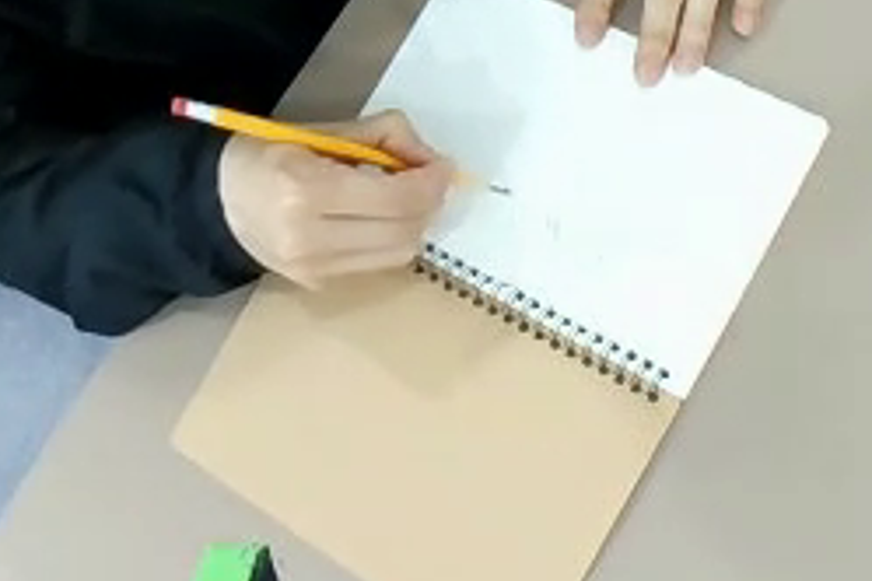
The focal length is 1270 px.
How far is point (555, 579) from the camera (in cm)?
52.4
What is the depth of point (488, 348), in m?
0.57
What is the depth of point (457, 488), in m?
0.55
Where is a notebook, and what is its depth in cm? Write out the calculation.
Pixel: (453, 421)
Endpoints: (345, 565), (633, 68)
Size in pixels = sqrt((633 - 345)^2 + (565 - 68)^2) = 574 px
Actual size: about 26.5 cm
Distance = focal length * actual size / size in pixels = 1270 * 26.5 / 574 = 58.6 cm
